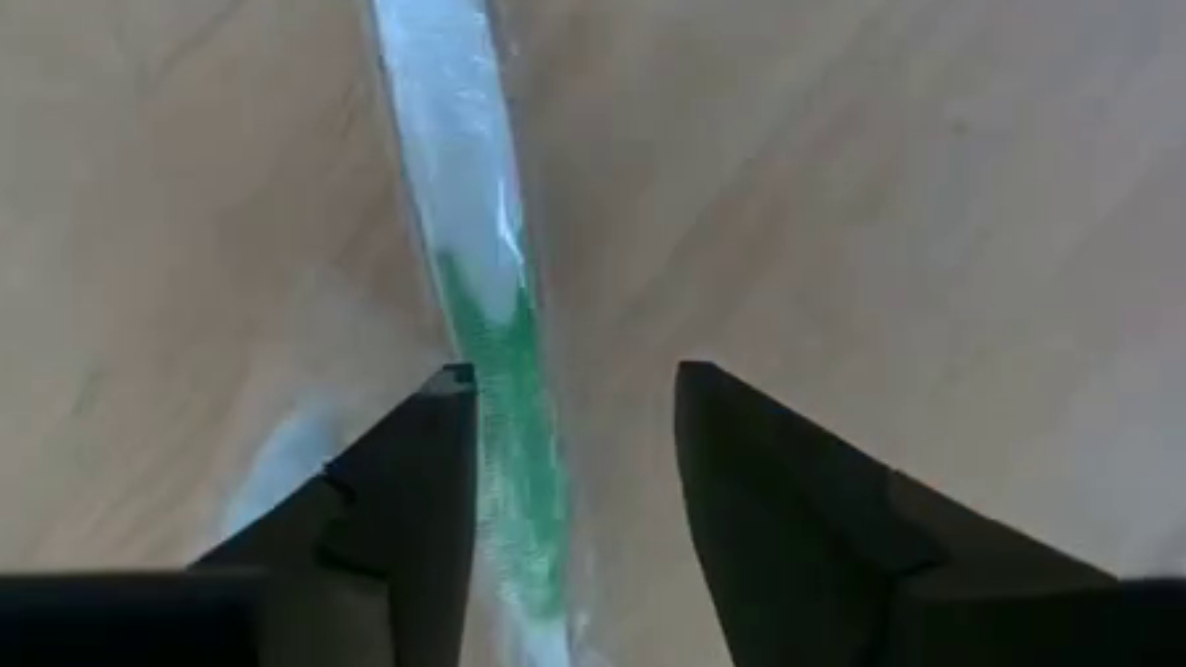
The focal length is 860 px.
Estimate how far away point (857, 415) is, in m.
0.128
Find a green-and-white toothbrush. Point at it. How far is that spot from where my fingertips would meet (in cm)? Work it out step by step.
Where the fingertips would meet: pixel (570, 392), depth ≈ 11.0 cm
Green-and-white toothbrush: pixel (457, 156), depth ≈ 11.5 cm
Forward = object depth − fingertip depth = 11.5 − 11.0 = 0.5 cm
Right of the fingertips ≈ -1.5 cm
Down from the fingertips ≈ -3.1 cm
Straight-line distance = √(forward² + right² + down²) = √(0.5² + (-1.5)² + (-3.1)²) = 3.5 cm
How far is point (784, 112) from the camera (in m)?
0.115
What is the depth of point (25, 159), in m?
0.115
